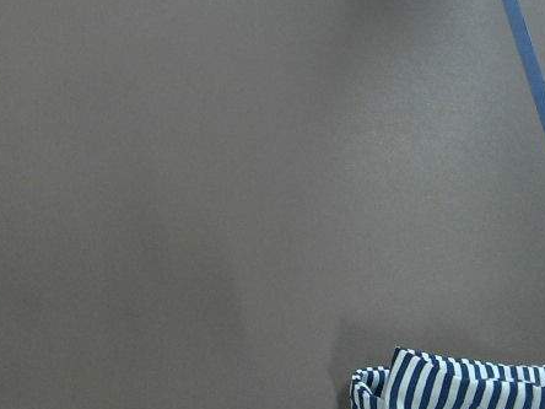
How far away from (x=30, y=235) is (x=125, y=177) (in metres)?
0.052

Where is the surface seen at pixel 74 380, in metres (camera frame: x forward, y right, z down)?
(0.264, -0.088, 0.078)

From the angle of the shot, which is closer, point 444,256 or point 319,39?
point 444,256

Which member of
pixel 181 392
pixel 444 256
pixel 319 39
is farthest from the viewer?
pixel 319 39

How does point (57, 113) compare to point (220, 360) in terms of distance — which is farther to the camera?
point (57, 113)

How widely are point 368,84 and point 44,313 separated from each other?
8.02 inches

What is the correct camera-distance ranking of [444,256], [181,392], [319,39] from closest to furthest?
1. [181,392]
2. [444,256]
3. [319,39]

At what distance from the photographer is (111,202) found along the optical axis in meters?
0.289

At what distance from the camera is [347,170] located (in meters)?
0.301

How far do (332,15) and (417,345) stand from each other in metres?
0.191

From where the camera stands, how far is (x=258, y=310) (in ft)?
0.907

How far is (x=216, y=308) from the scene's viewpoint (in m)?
0.276

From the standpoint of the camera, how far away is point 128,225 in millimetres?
286

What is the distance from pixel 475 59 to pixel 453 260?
12.3 cm

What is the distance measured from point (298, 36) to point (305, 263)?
5.22 inches

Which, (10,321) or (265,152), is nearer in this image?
(10,321)

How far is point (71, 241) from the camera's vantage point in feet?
0.927

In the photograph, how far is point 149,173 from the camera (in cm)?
29.5

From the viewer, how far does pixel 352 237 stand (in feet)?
0.950

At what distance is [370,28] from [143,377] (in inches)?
8.83

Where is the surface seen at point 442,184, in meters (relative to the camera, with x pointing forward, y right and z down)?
(0.301, 0.091, -0.010)

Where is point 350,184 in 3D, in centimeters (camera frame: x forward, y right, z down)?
(29.8, 4.1, -1.0)

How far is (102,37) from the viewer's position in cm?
31.8
